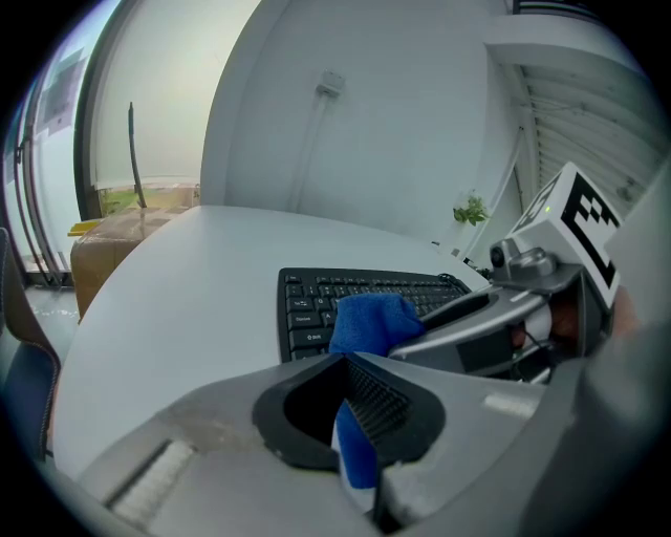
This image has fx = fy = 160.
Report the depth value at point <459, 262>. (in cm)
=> 67.7 cm.
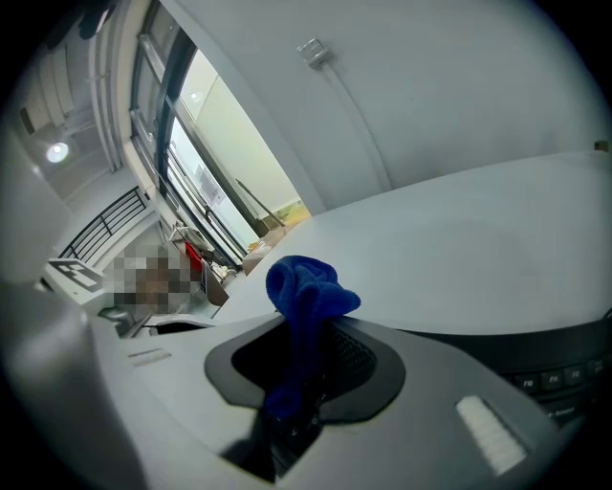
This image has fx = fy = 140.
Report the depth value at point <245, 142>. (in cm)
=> 94.5 cm.
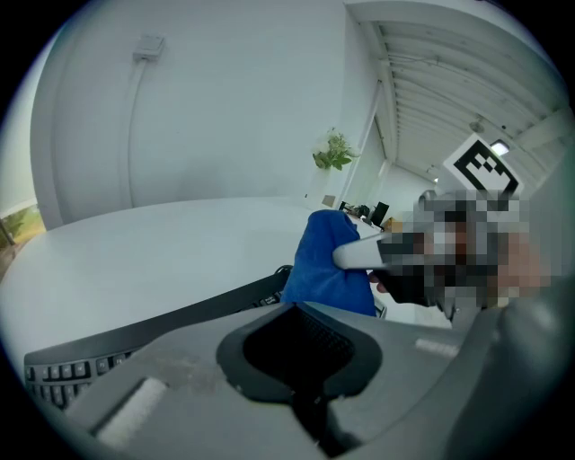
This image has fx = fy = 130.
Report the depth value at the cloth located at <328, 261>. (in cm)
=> 12.8 cm.
